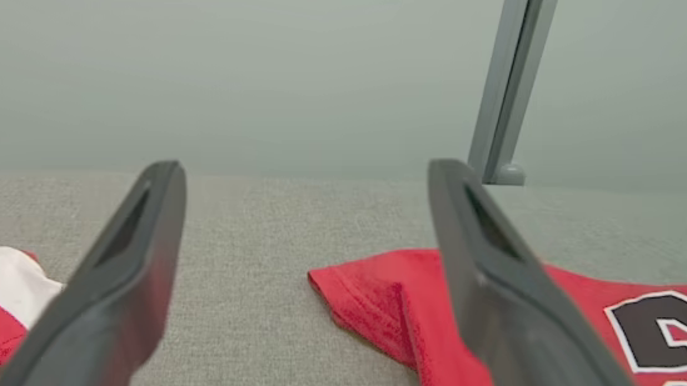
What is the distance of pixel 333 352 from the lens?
327mm

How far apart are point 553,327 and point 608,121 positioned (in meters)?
0.838

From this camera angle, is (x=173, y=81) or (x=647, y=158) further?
(x=647, y=158)

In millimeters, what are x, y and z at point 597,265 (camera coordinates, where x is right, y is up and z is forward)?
(171, -48, 426)

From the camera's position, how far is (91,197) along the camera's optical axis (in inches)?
17.58

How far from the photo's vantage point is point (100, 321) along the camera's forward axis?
0.077 m

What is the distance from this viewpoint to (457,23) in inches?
28.60

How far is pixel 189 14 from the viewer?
0.680 metres

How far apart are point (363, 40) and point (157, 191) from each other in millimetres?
655

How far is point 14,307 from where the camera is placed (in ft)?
1.024

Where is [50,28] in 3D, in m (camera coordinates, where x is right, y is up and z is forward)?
(-0.332, 0.187, 0.667)

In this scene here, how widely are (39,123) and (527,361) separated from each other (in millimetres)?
766

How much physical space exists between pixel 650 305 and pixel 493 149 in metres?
0.566

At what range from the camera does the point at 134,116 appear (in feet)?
2.418

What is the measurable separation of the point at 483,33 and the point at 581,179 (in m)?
0.280

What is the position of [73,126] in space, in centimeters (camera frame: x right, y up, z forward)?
(-33.0, 8.1, 73.4)

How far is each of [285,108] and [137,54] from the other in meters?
0.188

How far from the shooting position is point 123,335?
80mm

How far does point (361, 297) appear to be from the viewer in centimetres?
33.6
